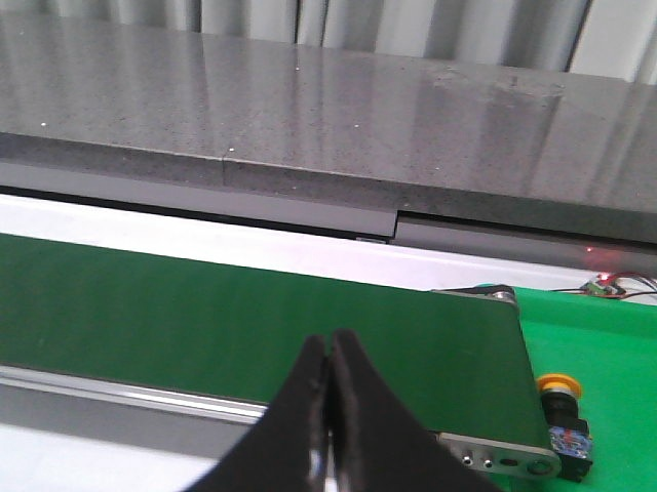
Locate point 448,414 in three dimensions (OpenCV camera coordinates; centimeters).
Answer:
(8.6, 12.6, 35.5)

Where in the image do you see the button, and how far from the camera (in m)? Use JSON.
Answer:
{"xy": [562, 420], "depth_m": 0.402}

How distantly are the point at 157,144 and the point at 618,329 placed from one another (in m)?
0.572

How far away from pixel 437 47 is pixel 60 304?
0.998 meters

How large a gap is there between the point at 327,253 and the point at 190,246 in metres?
0.171

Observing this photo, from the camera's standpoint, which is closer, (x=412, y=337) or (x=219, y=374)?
(x=219, y=374)

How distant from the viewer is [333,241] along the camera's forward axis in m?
0.657

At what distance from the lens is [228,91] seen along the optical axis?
0.841 m

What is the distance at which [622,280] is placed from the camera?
61.4 cm

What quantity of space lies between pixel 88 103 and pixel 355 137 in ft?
1.301

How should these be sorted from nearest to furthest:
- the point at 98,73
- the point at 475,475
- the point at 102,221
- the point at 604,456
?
1. the point at 475,475
2. the point at 604,456
3. the point at 102,221
4. the point at 98,73

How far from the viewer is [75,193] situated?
0.685m

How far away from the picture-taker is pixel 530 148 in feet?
2.349

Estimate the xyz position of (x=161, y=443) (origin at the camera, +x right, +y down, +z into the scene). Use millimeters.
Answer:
(-129, 165, 402)

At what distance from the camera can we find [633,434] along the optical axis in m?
0.430

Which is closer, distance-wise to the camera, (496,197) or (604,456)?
(604,456)

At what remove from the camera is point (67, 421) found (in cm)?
41.3

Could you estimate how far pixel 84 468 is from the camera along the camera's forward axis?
1.248ft
